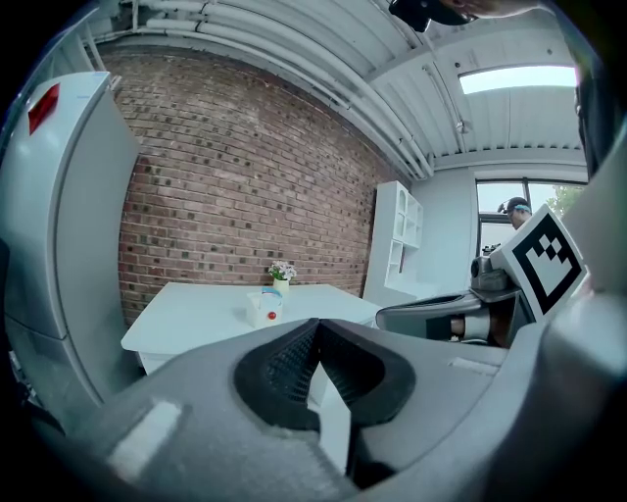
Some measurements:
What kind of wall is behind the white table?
A brick wall
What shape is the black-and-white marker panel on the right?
The marker panel is square.
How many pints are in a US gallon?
8 pints
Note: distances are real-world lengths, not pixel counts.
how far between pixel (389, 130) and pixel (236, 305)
The actual distance between pixel (389, 130) and pixel (236, 305) is close to 2158 millimeters.
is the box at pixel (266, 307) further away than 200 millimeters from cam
Yes.
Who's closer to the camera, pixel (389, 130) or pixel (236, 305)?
Comparing pixel (389, 130) with pixel (236, 305), the nearer to the camera is pixel (236, 305).
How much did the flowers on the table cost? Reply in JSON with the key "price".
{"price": "can't tell from the photo"}
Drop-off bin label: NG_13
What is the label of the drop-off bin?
NG_13
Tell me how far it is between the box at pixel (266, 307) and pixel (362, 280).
The straight-line distance between the box at pixel (266, 307) and pixel (362, 280) is 1389 millimeters.
